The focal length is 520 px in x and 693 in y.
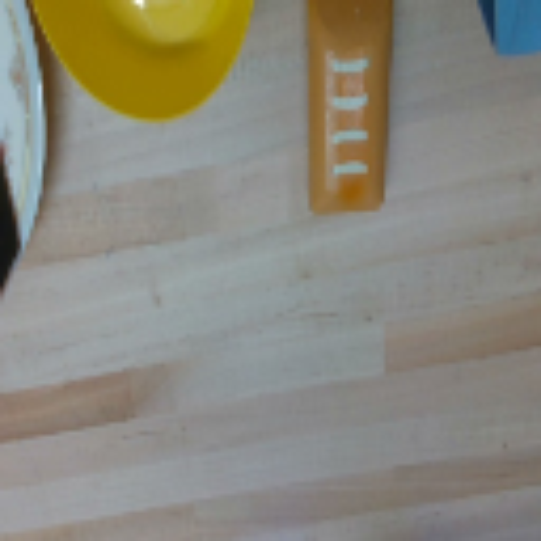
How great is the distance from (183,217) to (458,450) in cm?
25.1

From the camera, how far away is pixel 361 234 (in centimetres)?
34.2

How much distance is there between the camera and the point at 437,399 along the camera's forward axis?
390mm

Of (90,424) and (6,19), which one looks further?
(90,424)

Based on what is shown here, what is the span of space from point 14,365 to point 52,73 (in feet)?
0.543

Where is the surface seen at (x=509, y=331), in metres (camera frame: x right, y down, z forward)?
(0.167, 0.033, 0.369)

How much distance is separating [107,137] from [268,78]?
0.100m

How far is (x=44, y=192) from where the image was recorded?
1.080ft

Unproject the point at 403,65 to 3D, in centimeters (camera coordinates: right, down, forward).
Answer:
(7.6, -8.8, 30.2)

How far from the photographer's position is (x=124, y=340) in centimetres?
37.0

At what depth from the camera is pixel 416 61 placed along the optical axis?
0.301m

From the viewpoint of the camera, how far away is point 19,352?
37.3 cm

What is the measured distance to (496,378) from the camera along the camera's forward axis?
38.3 centimetres

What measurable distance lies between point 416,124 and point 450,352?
13.2cm

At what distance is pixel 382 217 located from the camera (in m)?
0.337

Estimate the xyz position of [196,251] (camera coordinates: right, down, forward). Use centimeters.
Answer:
(-5.0, -0.9, 34.5)

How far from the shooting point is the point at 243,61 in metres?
0.300

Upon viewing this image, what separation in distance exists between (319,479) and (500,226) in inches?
7.88

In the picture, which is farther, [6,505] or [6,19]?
[6,505]

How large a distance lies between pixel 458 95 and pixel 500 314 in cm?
12.4
